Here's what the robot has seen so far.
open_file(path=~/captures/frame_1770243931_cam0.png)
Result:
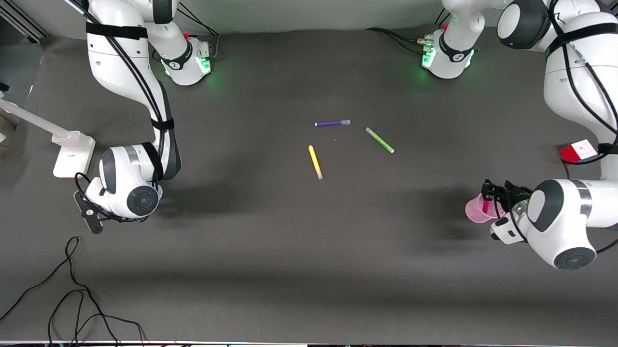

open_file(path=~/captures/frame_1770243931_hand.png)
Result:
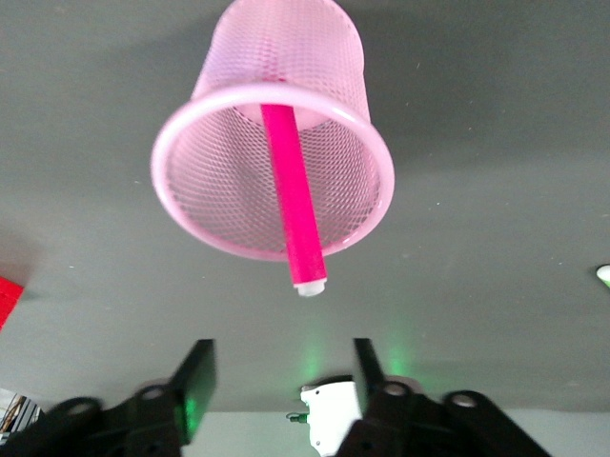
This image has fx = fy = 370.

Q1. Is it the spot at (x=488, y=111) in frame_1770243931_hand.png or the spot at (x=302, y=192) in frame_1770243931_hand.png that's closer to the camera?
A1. spot at (x=302, y=192) in frame_1770243931_hand.png

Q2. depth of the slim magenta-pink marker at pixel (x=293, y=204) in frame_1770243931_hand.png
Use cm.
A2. 15.5

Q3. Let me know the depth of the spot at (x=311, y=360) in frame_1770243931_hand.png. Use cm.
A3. 55.6

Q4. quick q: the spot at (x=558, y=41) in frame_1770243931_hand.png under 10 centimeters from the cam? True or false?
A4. false

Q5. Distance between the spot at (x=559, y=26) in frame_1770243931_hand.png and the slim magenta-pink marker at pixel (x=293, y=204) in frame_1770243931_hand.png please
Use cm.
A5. 16.3

